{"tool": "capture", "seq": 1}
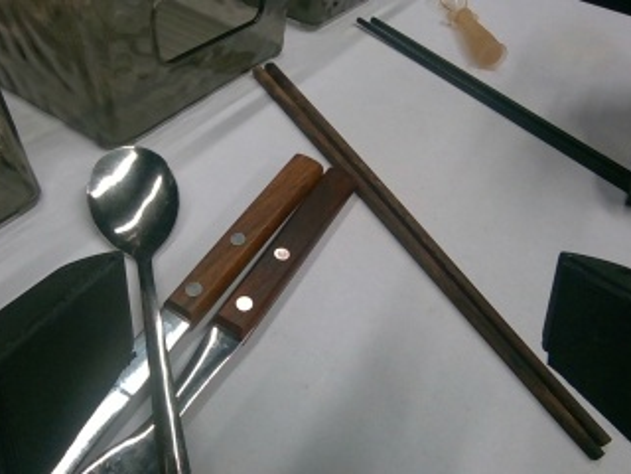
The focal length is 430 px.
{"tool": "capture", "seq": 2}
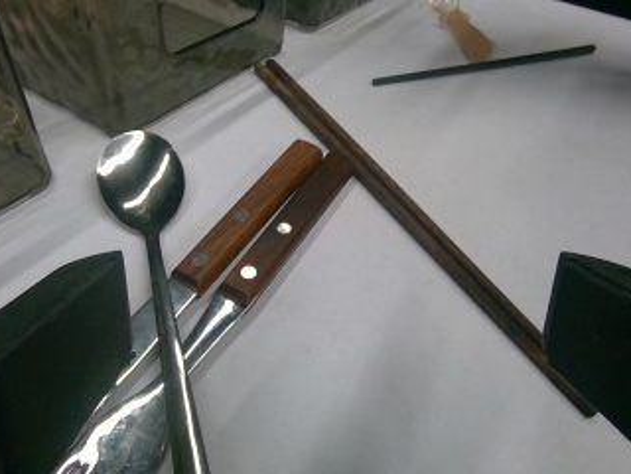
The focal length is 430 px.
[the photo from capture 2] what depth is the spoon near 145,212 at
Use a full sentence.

Seen from the camera, the spoon near 145,212 lies at a depth of 173 mm.

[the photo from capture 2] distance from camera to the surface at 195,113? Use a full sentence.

The surface at 195,113 is at a depth of 236 mm.

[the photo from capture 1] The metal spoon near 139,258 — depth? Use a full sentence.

The estimated depth of the metal spoon near 139,258 from the camera is 161 mm.

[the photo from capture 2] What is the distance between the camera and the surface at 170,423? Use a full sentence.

From the lens, the surface at 170,423 is about 121 mm away.

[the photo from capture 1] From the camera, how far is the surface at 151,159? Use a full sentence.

Seen from the camera, the surface at 151,159 lies at a depth of 178 mm.

